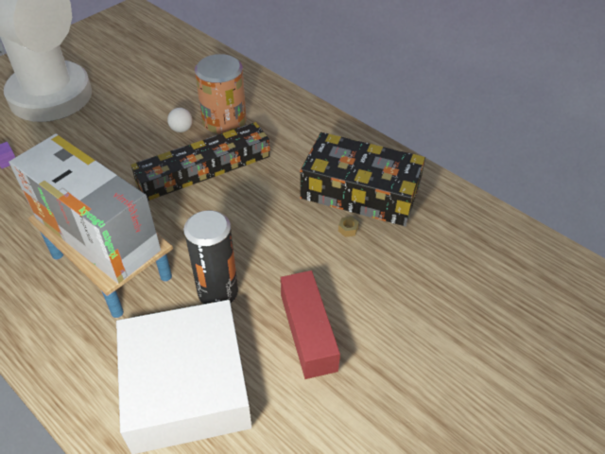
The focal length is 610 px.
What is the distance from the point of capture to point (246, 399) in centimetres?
63.8

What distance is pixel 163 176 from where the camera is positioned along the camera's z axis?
88.9 cm

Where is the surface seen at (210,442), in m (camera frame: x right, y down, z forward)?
(-0.101, 0.235, 0.668)

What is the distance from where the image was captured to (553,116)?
6.997ft

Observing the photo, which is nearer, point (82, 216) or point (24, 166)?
point (82, 216)

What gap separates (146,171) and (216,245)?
26.3 centimetres

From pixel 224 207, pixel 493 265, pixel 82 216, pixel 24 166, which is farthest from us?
pixel 224 207

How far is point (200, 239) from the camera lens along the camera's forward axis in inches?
26.94

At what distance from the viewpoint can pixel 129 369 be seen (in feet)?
2.167

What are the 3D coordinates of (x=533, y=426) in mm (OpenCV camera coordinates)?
(259, 223, 683)

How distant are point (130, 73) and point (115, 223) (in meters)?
0.549

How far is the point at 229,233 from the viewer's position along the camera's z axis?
699mm

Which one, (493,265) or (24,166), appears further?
(493,265)

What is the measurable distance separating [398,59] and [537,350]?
1.804 meters

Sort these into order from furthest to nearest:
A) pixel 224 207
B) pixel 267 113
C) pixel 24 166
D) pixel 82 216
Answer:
pixel 267 113 > pixel 224 207 > pixel 24 166 > pixel 82 216

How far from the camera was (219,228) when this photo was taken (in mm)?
696

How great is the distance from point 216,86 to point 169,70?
0.786 ft

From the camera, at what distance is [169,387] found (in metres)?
0.647

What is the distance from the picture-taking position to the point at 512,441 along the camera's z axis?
0.671 metres

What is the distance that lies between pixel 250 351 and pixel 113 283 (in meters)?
0.182

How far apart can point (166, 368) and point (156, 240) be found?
0.159 meters

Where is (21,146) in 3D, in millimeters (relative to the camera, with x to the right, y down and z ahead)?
(-455, -131, 988)
